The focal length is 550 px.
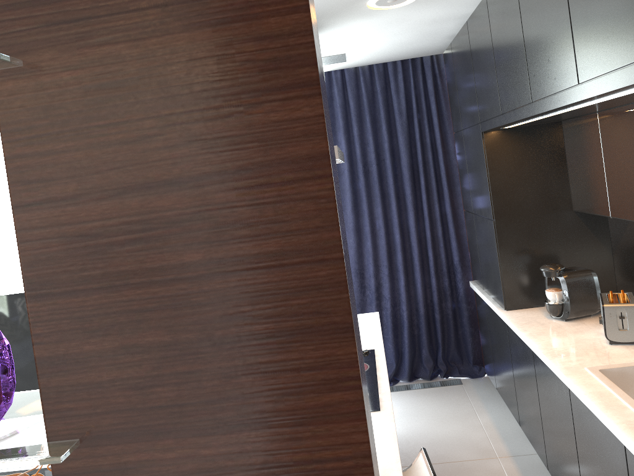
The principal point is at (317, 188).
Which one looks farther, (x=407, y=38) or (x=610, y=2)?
(x=407, y=38)

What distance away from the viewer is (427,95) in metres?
4.37

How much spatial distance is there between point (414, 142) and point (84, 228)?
4072mm

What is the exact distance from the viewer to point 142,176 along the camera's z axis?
0.46 metres

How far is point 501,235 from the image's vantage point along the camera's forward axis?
3.34m

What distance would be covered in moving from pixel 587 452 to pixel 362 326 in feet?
4.87

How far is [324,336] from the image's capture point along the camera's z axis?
0.45 meters

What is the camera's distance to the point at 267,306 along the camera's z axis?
45 cm

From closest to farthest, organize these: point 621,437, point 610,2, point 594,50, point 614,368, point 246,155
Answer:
1. point 246,155
2. point 610,2
3. point 594,50
4. point 621,437
5. point 614,368

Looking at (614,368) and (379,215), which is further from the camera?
(379,215)

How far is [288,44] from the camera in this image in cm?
44

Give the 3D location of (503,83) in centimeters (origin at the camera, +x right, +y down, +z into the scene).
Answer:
(93, -53, 272)

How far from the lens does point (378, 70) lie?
14.2 ft

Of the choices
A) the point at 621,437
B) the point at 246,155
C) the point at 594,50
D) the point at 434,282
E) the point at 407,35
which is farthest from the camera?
the point at 434,282

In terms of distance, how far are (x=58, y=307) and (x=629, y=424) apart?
202 centimetres

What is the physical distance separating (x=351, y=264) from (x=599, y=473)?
8.06ft

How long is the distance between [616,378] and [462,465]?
119 cm

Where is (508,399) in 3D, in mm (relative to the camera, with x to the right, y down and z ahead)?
(1262, 1383, 3601)

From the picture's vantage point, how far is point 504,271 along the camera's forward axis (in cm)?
335

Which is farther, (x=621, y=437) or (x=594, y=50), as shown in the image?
(x=621, y=437)

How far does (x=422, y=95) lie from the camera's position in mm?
4316

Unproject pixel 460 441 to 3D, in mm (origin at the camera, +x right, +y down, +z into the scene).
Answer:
(886, 1553, 3367)

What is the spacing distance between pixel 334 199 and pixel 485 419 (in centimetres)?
367
